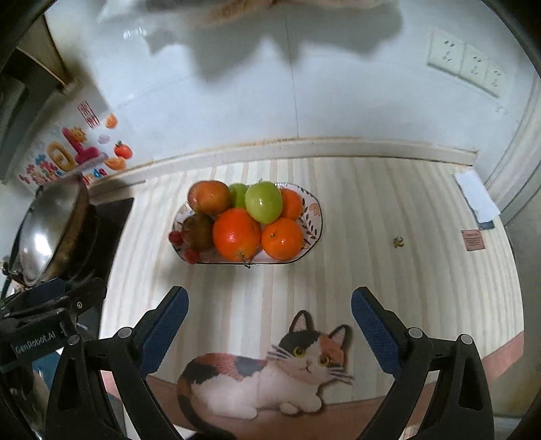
Out of the striped bench near (389, 210) and the smaller orange near (282, 239), the one further from the camera is the striped bench.
The distance from the reddish apple near (209, 197) to the smaller orange near (282, 239) is 0.124 meters.
The scene depth at the dark red apple near (198, 232) is 0.325 meters.
The estimated depth of the reddish apple near (209, 197) from the camera is 0.299 meters.
The real-world distance between the dark red apple near (198, 232) and the printed calico cat near (271, 372) is approximately 0.246 meters.
Along the camera's viewing axis, the big orange near (237, 234) is 0.294 meters out.
The green apple near (264, 201) is at a depth of 0.285 meters.
